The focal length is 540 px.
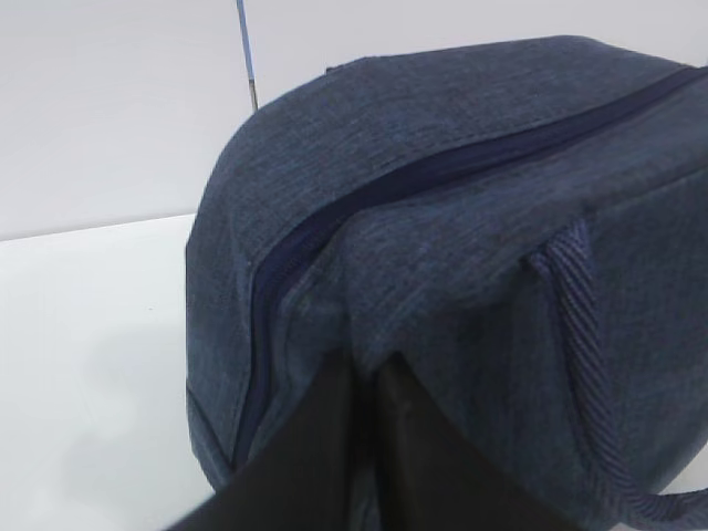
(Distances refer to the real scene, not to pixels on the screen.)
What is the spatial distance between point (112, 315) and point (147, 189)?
0.121 metres

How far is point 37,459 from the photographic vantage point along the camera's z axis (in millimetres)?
273

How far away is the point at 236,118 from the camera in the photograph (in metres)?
0.410

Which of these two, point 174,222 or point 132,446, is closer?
point 132,446

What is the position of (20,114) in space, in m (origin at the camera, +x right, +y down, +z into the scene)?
(-0.231, -0.092, 0.380)

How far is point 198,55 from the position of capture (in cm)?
37.4

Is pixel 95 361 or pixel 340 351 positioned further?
pixel 95 361

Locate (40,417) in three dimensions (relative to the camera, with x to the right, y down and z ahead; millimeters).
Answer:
(-167, 91, 292)

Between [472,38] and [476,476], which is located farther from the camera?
[472,38]

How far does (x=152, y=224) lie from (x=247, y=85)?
130mm

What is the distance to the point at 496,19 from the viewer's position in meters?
0.404

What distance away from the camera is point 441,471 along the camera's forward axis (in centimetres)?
7.2

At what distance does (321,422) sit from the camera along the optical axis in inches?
3.29

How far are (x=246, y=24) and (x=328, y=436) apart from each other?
34.4cm

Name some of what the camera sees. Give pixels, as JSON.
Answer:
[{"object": "zipper", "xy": [332, 210]}, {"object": "lunch bag", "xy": [465, 221]}]

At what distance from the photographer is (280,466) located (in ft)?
0.247

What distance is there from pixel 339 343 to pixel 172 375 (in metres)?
0.236

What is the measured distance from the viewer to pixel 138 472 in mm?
268
